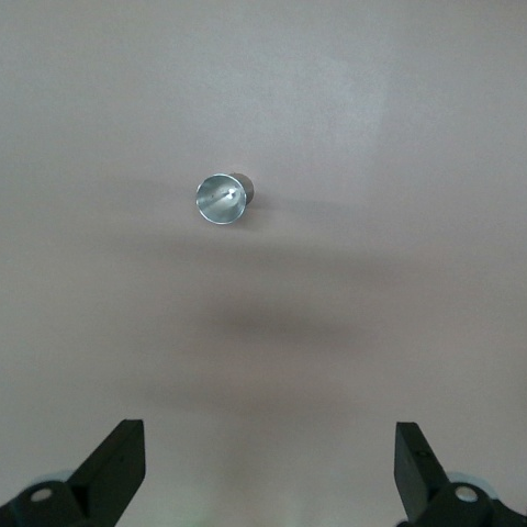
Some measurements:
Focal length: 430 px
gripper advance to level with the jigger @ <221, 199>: 25.5 centimetres
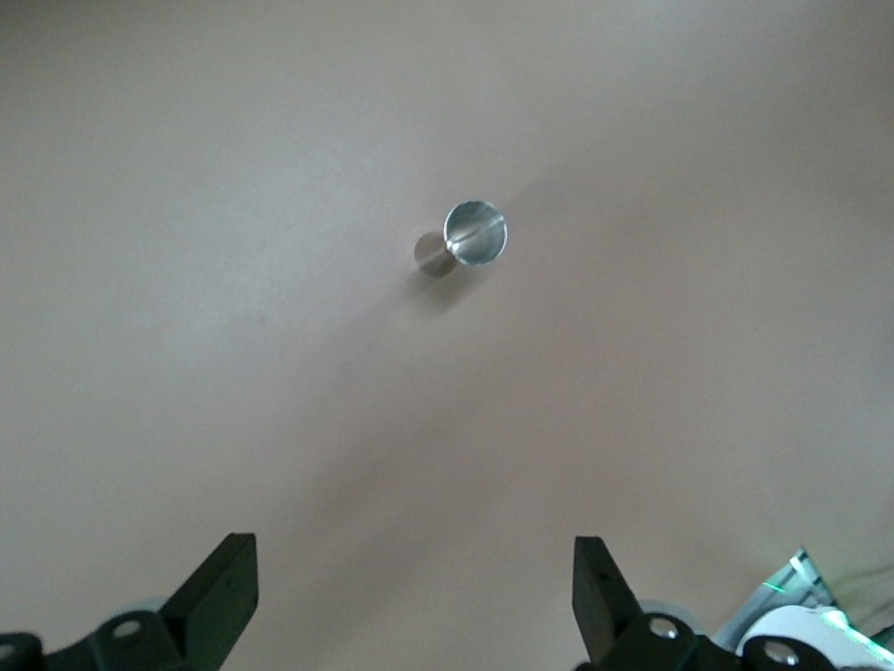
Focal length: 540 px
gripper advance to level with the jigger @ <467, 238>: 24.1 centimetres
